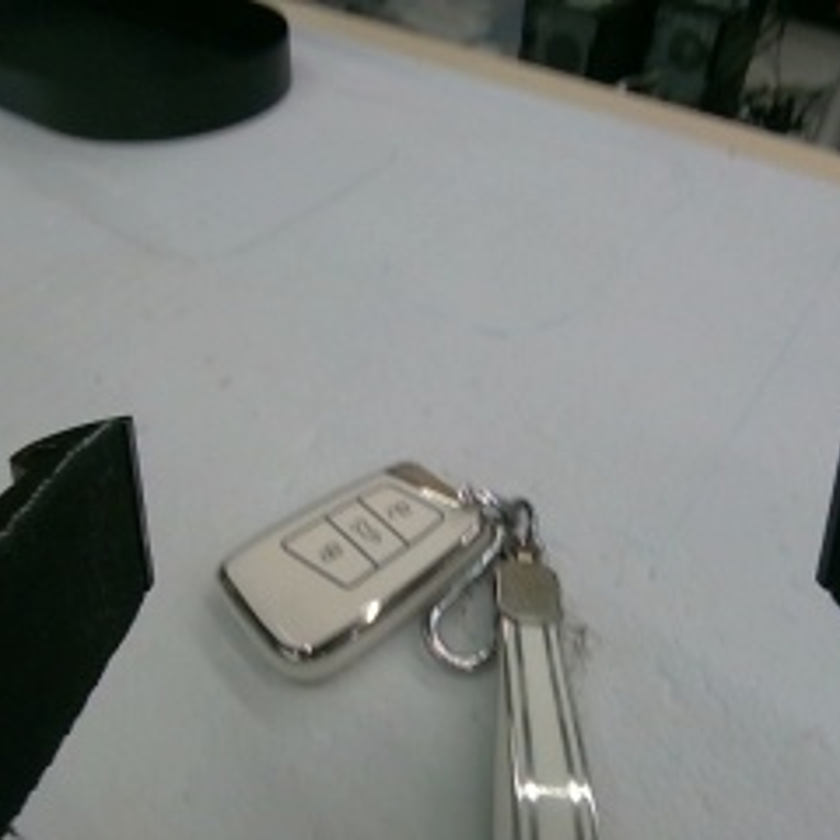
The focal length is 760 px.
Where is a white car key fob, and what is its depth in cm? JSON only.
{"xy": [362, 558], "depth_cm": 19.3}
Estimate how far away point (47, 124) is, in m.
0.40
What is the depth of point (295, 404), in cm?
25.6
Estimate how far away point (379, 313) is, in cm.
29.1
